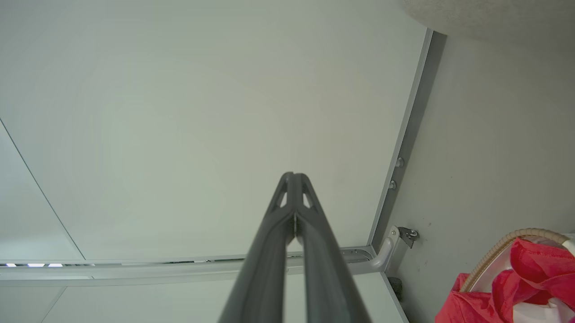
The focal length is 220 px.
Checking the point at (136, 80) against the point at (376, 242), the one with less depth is the point at (136, 80).
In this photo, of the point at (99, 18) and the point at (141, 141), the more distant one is the point at (141, 141).
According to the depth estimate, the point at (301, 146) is 698 mm from the camera.
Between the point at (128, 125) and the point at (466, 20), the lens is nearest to the point at (466, 20).
